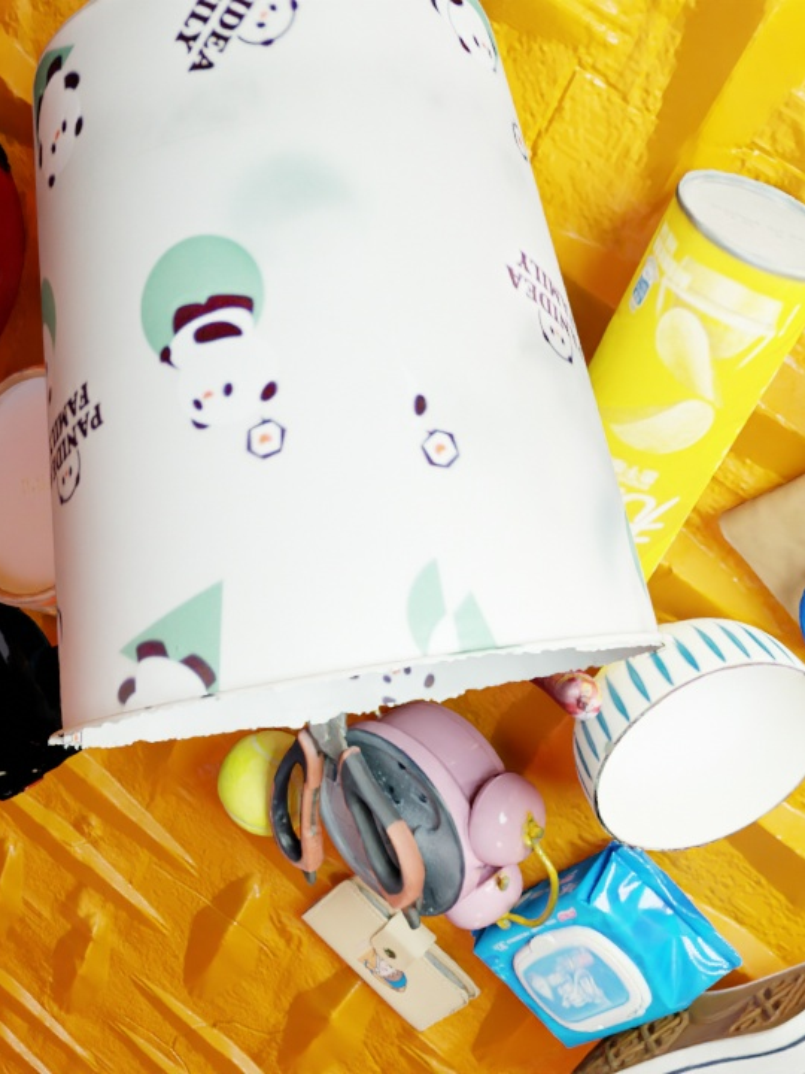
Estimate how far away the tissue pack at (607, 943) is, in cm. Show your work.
Endpoints: (532, 1010), (682, 890)
Actual size ≈ 11.0 cm
Apparent size = √((682 − 532)² + (1010 − 890)²) = 192 px
Focal length ≈ 1370 px
Distance = focal length × actual size / apparent size = 1370 × 11.0 / 192 = 78.5 cm
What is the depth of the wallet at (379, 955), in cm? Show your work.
Endpoints: (331, 890), (457, 1012)
Actual size ≈ 11.8 cm
Apparent size = √((457 − 331)² + (1012 − 890)²) = 175 px
Distance = focal length × actual size / apparent size = 1370 × 11.8 / 175 = 92.4 cm
